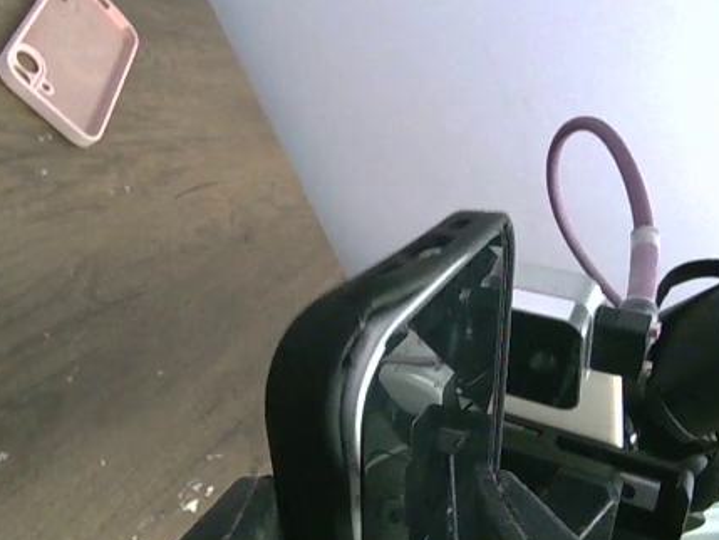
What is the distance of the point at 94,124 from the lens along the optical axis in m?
0.462

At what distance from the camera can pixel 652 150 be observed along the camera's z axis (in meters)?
0.672

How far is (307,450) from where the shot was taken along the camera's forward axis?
0.083 meters

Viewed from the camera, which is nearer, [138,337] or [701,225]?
[138,337]

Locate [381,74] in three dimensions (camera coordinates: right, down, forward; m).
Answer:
(0.024, -0.218, 0.735)

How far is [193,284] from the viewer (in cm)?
49.7

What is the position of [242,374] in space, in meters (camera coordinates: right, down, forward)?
(-0.090, 0.081, 0.507)

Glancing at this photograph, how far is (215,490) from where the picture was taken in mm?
432

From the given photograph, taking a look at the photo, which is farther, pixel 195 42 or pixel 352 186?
pixel 352 186

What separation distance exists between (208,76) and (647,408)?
524 mm

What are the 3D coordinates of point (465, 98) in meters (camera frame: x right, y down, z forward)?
(0.115, -0.188, 0.716)

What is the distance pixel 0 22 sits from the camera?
426 mm

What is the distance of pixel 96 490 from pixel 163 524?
50 millimetres

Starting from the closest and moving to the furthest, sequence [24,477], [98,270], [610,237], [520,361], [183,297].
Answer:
1. [520,361]
2. [24,477]
3. [98,270]
4. [183,297]
5. [610,237]

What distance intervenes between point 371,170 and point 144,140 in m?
0.310

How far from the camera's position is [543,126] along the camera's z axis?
700mm

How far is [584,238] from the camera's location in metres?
0.712

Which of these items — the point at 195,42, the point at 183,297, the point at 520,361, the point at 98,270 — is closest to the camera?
the point at 520,361

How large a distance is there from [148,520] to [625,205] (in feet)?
1.814

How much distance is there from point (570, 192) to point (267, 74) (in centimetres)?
37.1

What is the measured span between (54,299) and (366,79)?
1.532ft

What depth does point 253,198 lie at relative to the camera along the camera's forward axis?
0.632m

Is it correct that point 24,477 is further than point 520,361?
Yes
